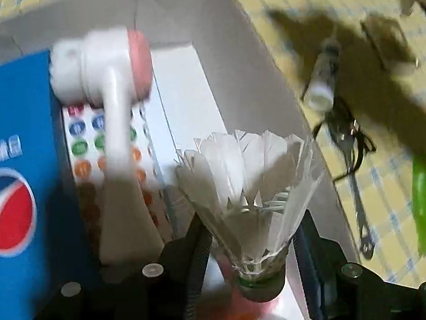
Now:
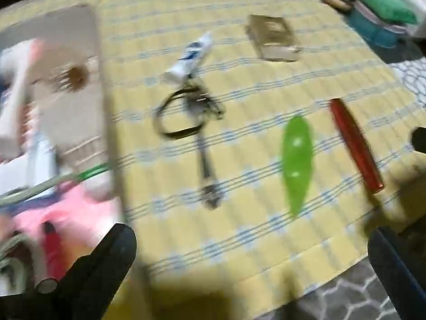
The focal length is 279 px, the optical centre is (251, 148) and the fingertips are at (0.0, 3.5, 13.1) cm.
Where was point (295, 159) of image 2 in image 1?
[421, 198]
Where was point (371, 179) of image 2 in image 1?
out of view
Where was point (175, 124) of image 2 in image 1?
[331, 163]
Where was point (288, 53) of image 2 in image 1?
[407, 70]
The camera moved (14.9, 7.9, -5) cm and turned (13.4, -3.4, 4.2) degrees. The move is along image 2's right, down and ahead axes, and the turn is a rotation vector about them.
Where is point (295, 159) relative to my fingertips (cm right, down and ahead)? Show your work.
In image 1: (421, 198)
Lens distortion: too large to triangulate
Depth ≈ 26.3 cm
Right of the camera = (x - centre x) × depth / focal length = (295 - 251) × 26.3 / 279 = 4.1 cm
Down from the camera = (y - centre y) × depth / focal length = (159 - 148) × 26.3 / 279 = 1.0 cm
From the fingertips = (right, down, depth) - fingertips = (4.1, 1.0, 26.3) - (0.0, 3.5, 13.1) = (4.1, -2.5, 13.2) cm
Would the fingertips close on that exact spot? no
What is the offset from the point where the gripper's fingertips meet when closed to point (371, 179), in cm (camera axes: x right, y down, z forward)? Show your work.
In image 1: out of view, so can't triangulate
Depth ≈ 26.0 cm
Right of the camera ≈ 12.1 cm
Down from the camera ≈ 3.1 cm
From the fingertips = (right, down, depth) - fingertips = (12.1, 3.1, 26.0) - (0.0, 3.5, 13.1) = (12.1, -0.4, 12.9) cm
Would the fingertips close on that exact spot? no
